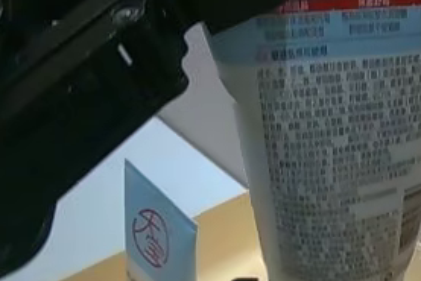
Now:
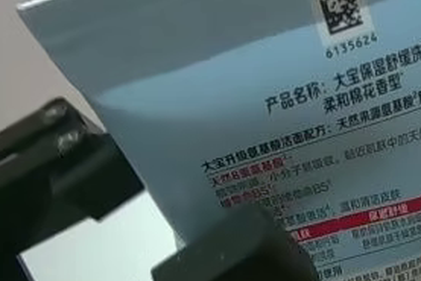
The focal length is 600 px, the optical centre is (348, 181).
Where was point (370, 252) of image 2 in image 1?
[352, 39]
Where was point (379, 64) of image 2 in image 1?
out of view
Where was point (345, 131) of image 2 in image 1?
out of view
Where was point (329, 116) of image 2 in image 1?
out of view
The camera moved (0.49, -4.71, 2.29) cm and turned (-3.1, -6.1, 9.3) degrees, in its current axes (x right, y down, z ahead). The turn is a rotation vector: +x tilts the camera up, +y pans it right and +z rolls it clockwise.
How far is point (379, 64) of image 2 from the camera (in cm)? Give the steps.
In image 1: out of view, so can't triangulate
Estimated depth ~ 8.5 cm
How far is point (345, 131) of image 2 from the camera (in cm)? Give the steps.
In image 1: out of view, so can't triangulate
Estimated depth ~ 9.1 cm
